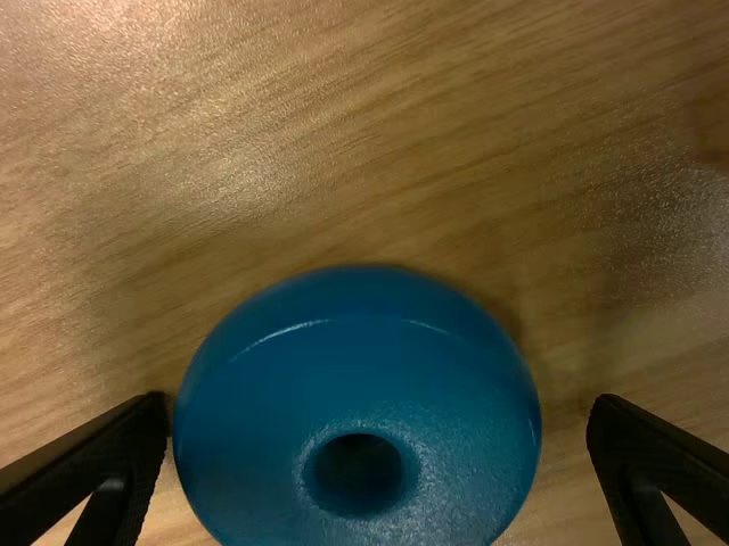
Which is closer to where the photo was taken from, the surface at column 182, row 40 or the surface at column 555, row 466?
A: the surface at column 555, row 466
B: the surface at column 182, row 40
B: the surface at column 182, row 40
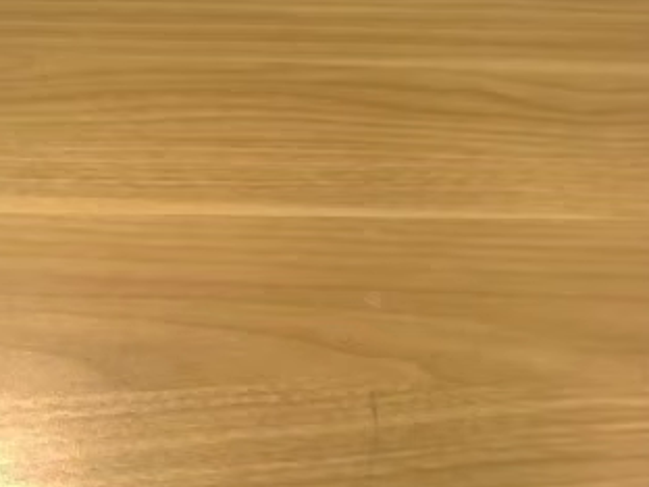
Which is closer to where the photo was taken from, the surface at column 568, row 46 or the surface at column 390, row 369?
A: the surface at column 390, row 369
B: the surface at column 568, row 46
A: the surface at column 390, row 369
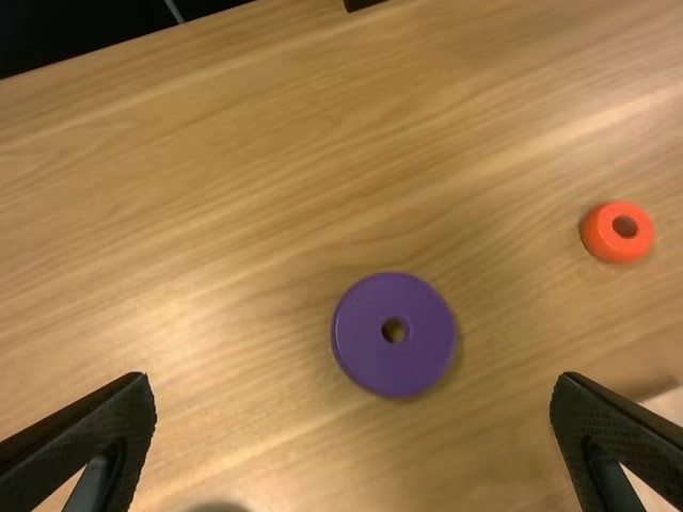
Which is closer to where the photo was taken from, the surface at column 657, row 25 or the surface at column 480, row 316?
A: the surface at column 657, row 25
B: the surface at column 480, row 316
B: the surface at column 480, row 316
